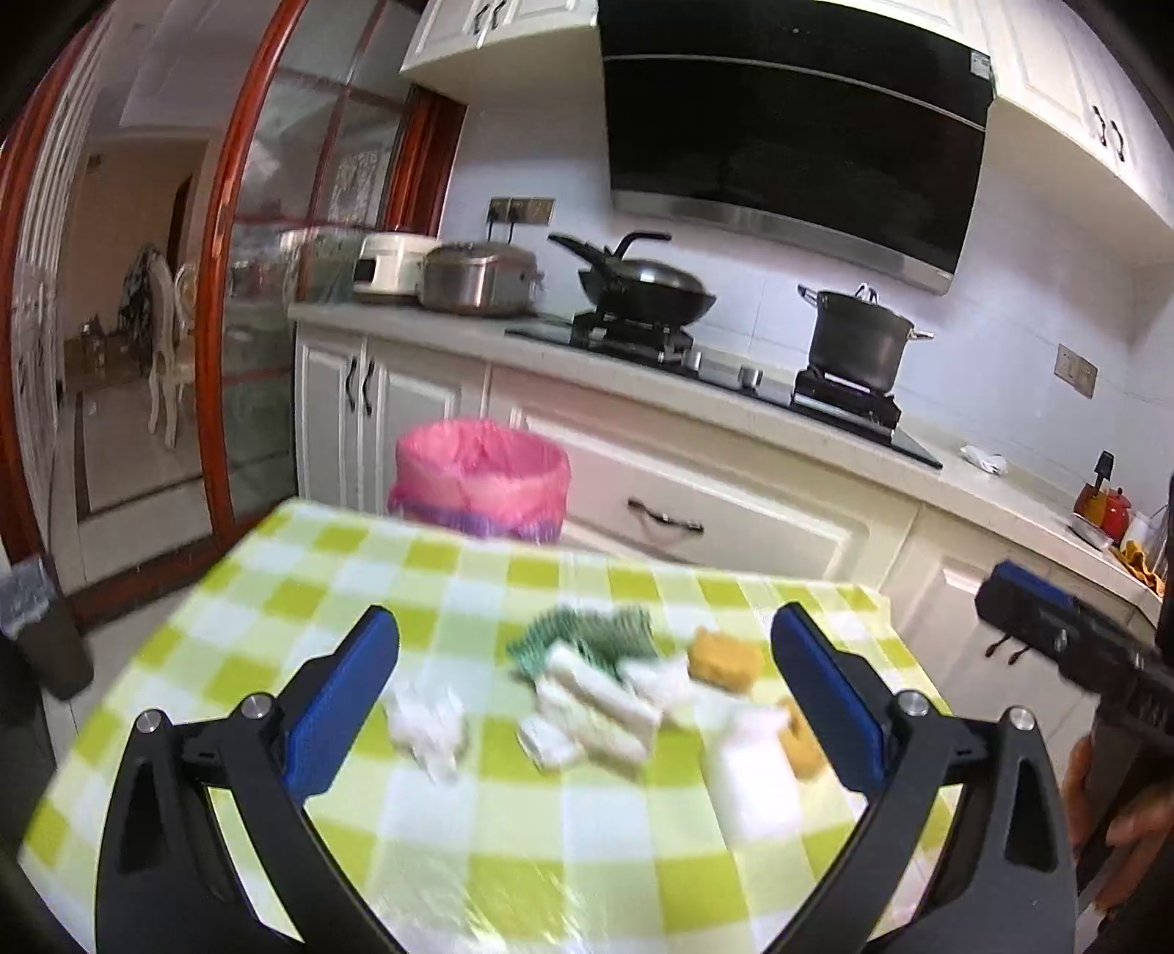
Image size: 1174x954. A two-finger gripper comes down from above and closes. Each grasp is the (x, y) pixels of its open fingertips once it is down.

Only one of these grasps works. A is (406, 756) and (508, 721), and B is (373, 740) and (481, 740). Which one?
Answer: B

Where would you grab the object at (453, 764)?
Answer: [[375, 742], [481, 739]]

